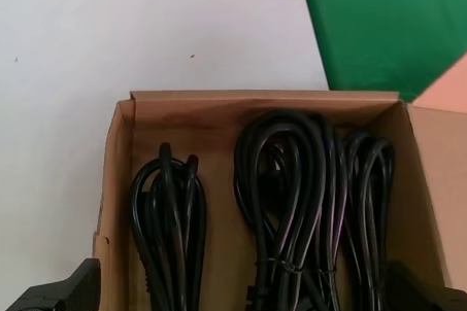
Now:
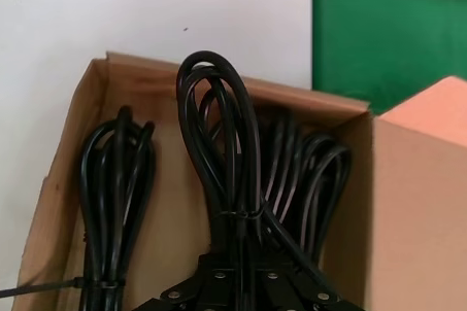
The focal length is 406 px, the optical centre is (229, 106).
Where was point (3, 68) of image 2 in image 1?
[20, 133]
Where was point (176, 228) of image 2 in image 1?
[232, 257]
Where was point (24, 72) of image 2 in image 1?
[42, 133]
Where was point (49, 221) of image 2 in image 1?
[108, 279]
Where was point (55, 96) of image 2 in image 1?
[78, 150]
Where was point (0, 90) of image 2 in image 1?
[22, 155]
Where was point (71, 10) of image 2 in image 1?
[76, 61]
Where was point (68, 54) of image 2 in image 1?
[82, 104]
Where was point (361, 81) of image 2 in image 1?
[374, 69]
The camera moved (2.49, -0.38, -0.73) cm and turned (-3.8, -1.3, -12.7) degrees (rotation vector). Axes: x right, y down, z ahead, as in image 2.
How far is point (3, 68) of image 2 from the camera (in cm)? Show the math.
Same point in image 1: (20, 133)
Lens distortion: small
Without the rotation = (20, 133) rotated by (3.8, 1.3, 12.7) degrees = (33, 61)
Disparity in x = 33 − 3 = 30 px
Pixels from centre = 33 − 229 = -196 px
Depth = (focal length × move right − pixels from centre × move ahead) / disparity = (406 × 2.49 − (-196) × (-0.73)) / 30 = (1010.94 − 143.08) / 30 = 867.86 / 30 = 28.9 cm
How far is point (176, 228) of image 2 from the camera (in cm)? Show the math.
Same point in image 1: (232, 257)
Lens distortion: small
Without the rotation = (232, 257) rotated by (3.8, 1.3, 12.7) degrees = (211, 225)
Disparity in x = 211 − 176 = 35 px
Pixels from centre = 211 − 229 = -18 px
Depth = (focal length × move right − pixels from centre × move ahead) / disparity = (406 × 2.49 − (-18) × (-0.73)) / 35 = (1010.94 − 13.14) / 35 = 997.8 / 35 = 28.5 cm
